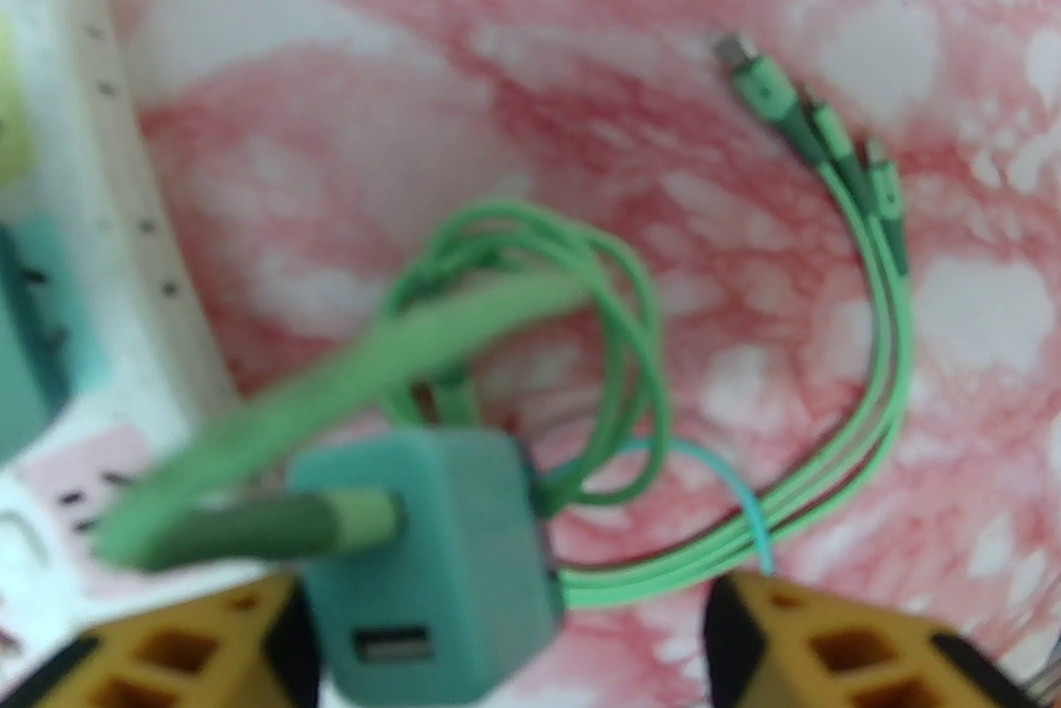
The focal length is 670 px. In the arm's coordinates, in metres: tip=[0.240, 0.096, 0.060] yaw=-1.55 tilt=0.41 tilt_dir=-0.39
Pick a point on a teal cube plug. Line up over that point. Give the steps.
Teal cube plug: pixel (435, 566)
Spot straight below the gripper: (480, 477)
Error right in the image ≈ -0.014 m
Error up in the image ≈ 0.018 m (as if seen from straight overhead; perspective puts the point's pixel below the landing spot)
Image right, in the arm's axes = (cos(yaw), sin(yaw)) = (cos(-1.55), sin(-1.55)) = (0.021, -1.000)
Image up, in the arm's axes = (-sin(yaw), cos(yaw)) = (1.000, 0.021)
Move = error right * image right + error up * image up = -0.014 * (0.021, -1.000) + 0.018 * (1.000, 0.021) = (0.018, 0.014) m
Goal = tip + move = (0.240, 0.096) + (0.018, 0.014) = (0.258, 0.110) m
Distance to move = sqrt(0.018^2 + 0.014^2) = 0.023 m
Already lined up (within 0.02 m)? 0.023 >= 0.02, so no
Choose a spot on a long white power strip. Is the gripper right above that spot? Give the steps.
Long white power strip: pixel (106, 206)
Spot straight below the gripper: (480, 477)
Error right in the image ≈ -0.070 m
Error up in the image ≈ 0.063 m
Image right, in the arm's axes = (cos(yaw), sin(yaw)) = (cos(-1.55), sin(-1.55)) = (0.021, -1.000)
Image up, in the arm's axes = (-sin(yaw), cos(yaw)) = (1.000, 0.021)
Move = error right * image right + error up * image up = -0.070 * (0.021, -1.000) + 0.063 * (1.000, 0.021) = (0.062, 0.071) m
Goal = tip + move = (0.240, 0.096) + (0.062, 0.071) = (0.302, 0.167) m
Distance to move = sqrt(0.062^2 + 0.071^2) = 0.094 m
Lined up (within 0.02 m)? 0.094 >= 0.02, so no
